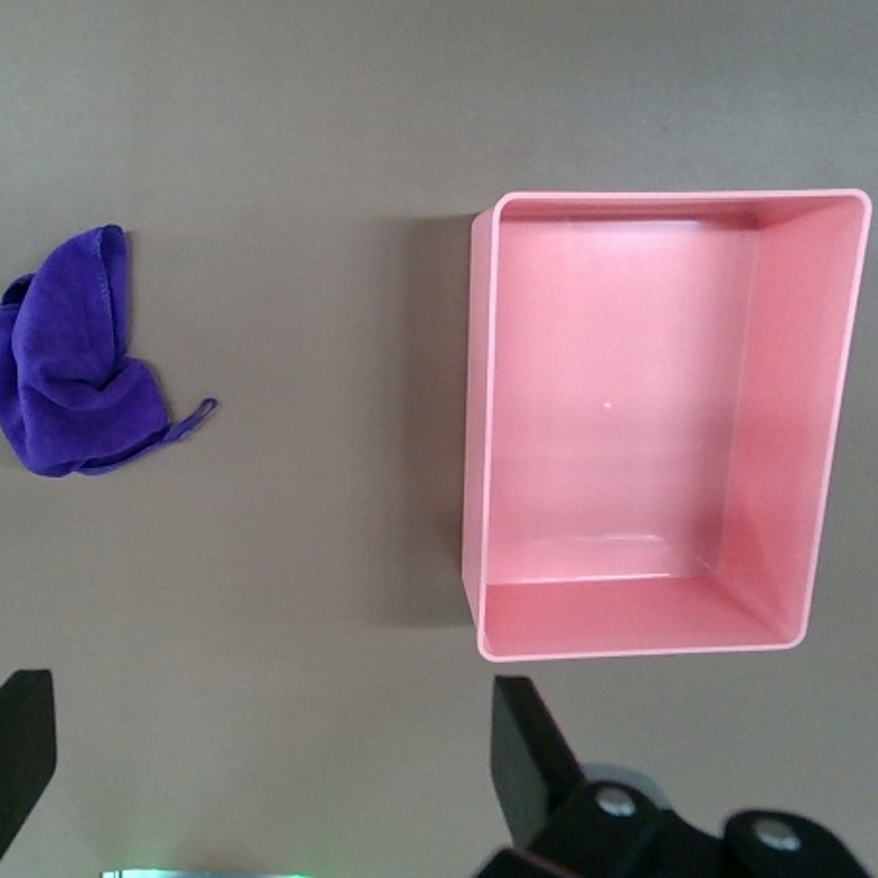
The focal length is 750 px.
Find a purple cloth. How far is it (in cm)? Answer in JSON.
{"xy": [79, 407], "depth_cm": 50.5}
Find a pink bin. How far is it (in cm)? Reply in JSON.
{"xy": [661, 337], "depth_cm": 57.2}
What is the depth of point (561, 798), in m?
0.111
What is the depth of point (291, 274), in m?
0.554
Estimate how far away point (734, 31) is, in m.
0.524
